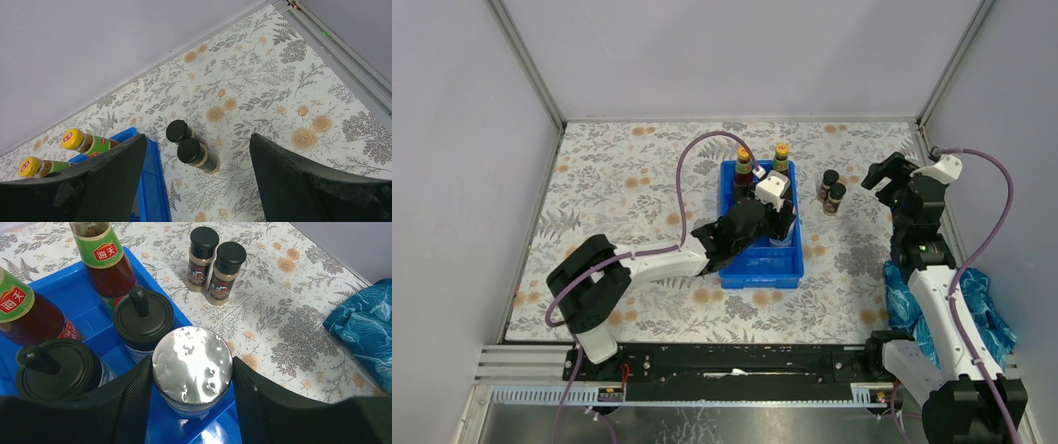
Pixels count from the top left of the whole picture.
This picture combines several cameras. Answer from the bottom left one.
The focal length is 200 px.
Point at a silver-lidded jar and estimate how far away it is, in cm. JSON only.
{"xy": [192, 351], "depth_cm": 13.5}
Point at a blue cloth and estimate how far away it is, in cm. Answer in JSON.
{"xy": [365, 328], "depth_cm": 32.0}
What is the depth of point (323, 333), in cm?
35.3
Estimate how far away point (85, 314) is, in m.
0.312
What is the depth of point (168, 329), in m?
0.200
